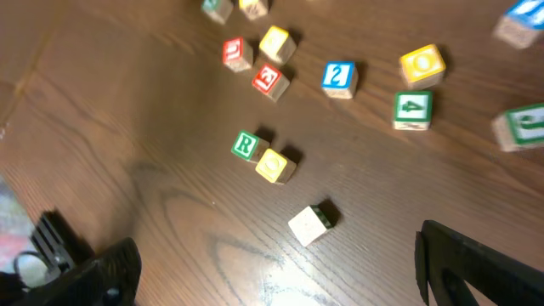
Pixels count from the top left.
Prompt: Depth to the surface at column 434, row 14, please. In m, please.
Response: 0.290

Prompt: Would you say the surface at column 342, row 84 sits under 0.5 m away from the camera?
Response: yes

Prompt: Looking at this photo, what's the depth of the surface at column 494, row 85, in m?
Response: 0.256

Prompt: distance from camera to the surface at column 273, row 208, in m?
Response: 0.332

Prompt: Distance of the surface at column 365, row 76 from the lens, in m?
Response: 0.311

Prompt: Quick one: depth of the surface at column 40, row 111, in m?
Response: 0.631

